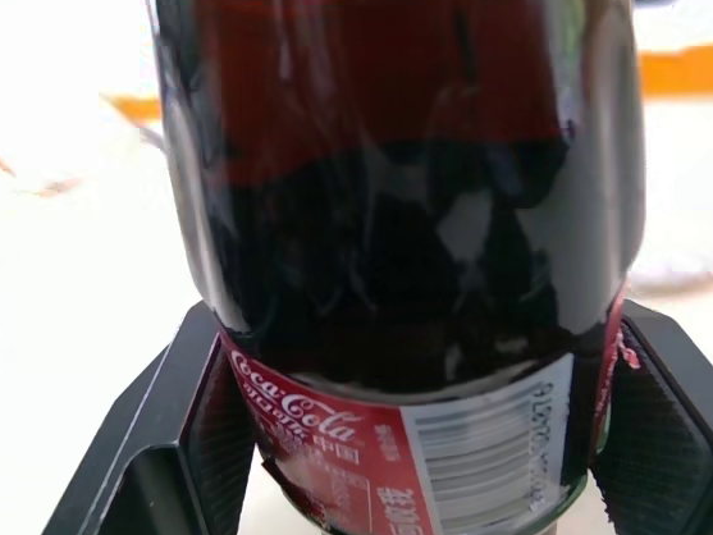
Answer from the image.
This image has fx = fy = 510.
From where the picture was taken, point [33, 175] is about 37.2cm away.
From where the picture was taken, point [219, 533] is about 6.4cm away.
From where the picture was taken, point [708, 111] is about 12.6cm away.
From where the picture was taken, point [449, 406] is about 5.2cm away.
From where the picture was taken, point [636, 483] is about 6.6cm away.
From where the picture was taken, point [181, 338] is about 6.9cm away.
